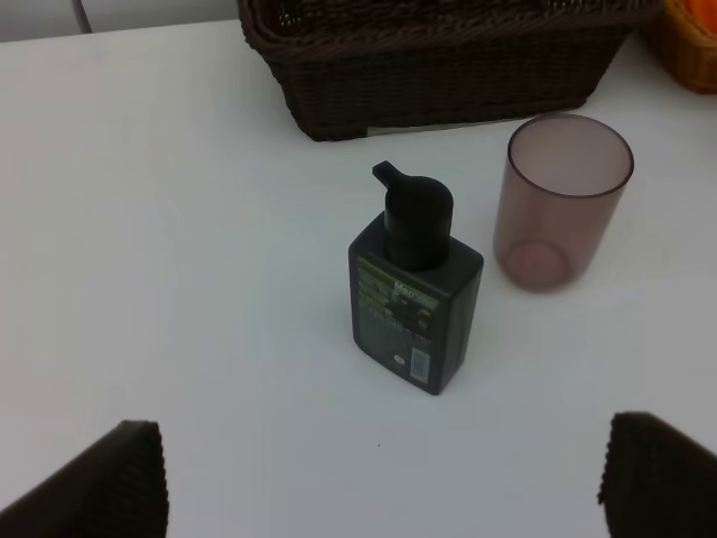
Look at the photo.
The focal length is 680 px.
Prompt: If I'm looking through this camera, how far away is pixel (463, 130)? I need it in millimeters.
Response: 545 millimeters

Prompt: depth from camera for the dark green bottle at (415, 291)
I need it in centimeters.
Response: 32.7 centimeters

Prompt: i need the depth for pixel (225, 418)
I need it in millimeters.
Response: 395 millimeters

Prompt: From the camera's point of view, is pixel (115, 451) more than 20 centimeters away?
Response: no

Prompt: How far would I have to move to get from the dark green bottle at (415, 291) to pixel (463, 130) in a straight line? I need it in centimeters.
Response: 25.6 centimeters

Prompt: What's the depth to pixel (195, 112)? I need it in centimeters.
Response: 56.6 centimeters

